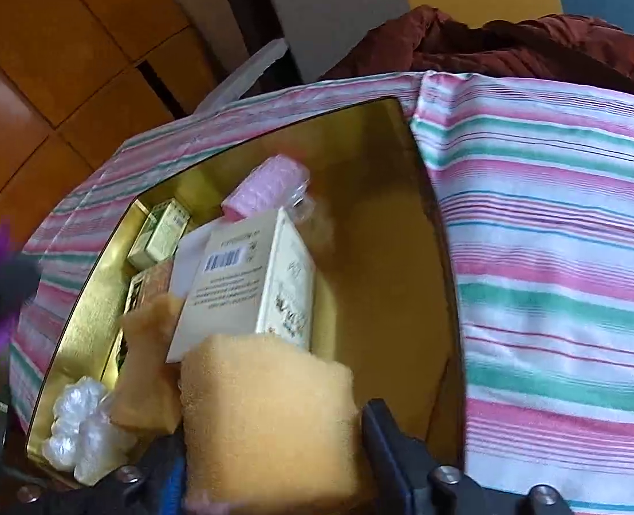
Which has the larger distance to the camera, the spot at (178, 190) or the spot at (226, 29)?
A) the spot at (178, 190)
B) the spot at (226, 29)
B) the spot at (226, 29)

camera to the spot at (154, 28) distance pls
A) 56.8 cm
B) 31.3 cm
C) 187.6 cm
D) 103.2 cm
D) 103.2 cm

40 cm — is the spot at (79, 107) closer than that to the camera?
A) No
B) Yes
A) No

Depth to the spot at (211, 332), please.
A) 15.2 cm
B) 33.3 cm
A) 15.2 cm

